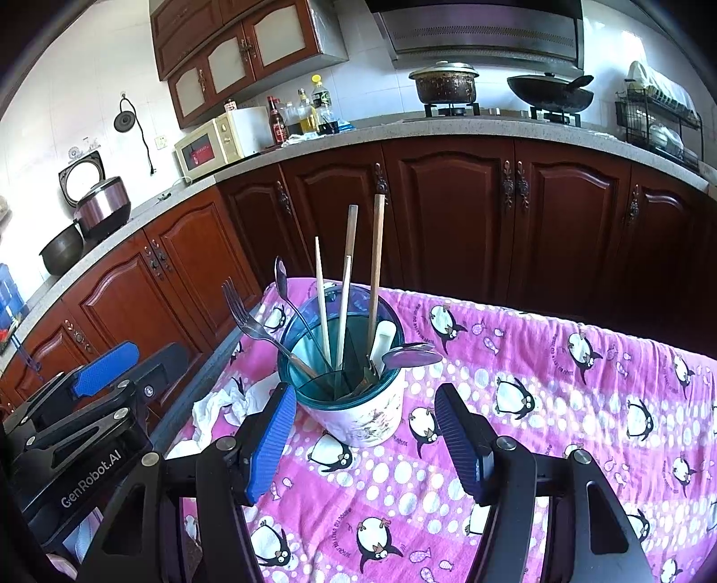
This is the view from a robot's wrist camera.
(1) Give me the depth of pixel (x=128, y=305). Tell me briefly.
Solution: It's roughly 74.7 cm from the lens.
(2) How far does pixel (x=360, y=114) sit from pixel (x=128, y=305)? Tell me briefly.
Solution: Approximately 133.8 cm.
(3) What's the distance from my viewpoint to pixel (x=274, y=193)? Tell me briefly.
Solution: 96.2 cm or so.
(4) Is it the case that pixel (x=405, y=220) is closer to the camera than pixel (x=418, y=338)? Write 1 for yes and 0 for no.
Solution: 0
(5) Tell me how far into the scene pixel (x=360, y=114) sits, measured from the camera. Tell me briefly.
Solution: Close to 110.4 cm.
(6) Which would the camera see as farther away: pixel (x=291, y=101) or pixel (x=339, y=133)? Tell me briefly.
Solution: It would be pixel (x=291, y=101).
